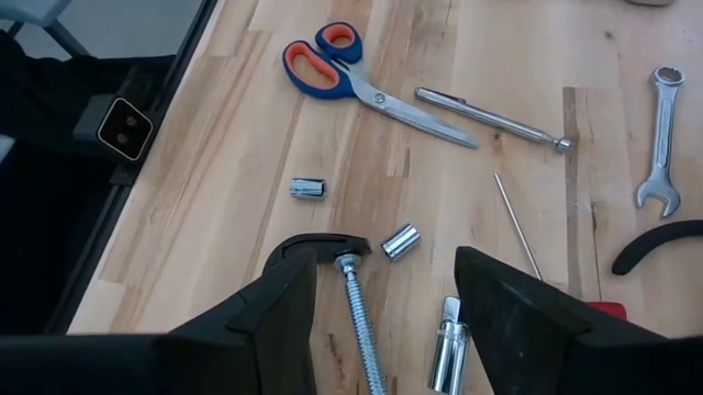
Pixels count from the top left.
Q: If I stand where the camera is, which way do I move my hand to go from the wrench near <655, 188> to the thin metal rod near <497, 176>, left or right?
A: left
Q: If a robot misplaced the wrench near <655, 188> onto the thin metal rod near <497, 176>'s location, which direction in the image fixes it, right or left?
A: right
